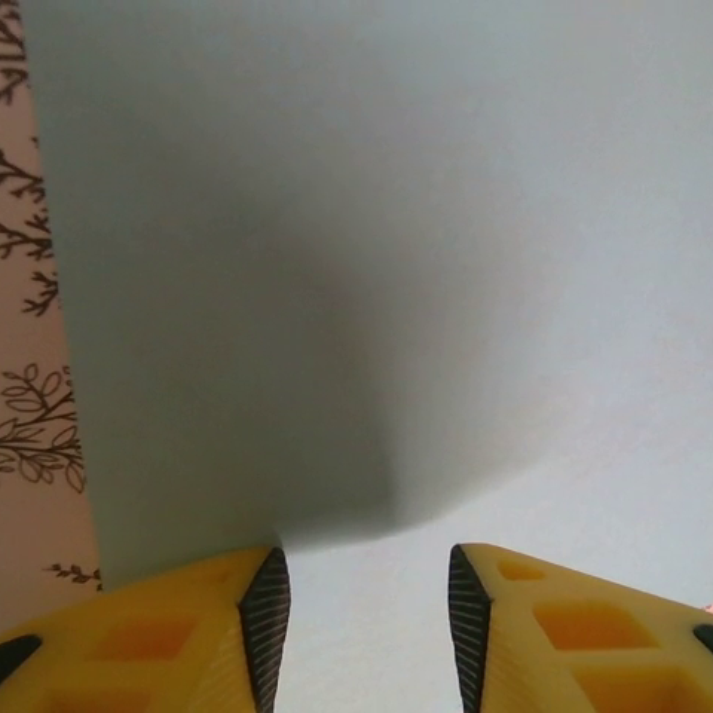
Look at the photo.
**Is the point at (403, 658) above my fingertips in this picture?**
no

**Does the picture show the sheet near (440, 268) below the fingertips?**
no

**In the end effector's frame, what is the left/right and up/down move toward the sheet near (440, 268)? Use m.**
right by 0.011 m and up by 0.046 m

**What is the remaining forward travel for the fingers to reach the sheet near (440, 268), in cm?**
1.4 cm

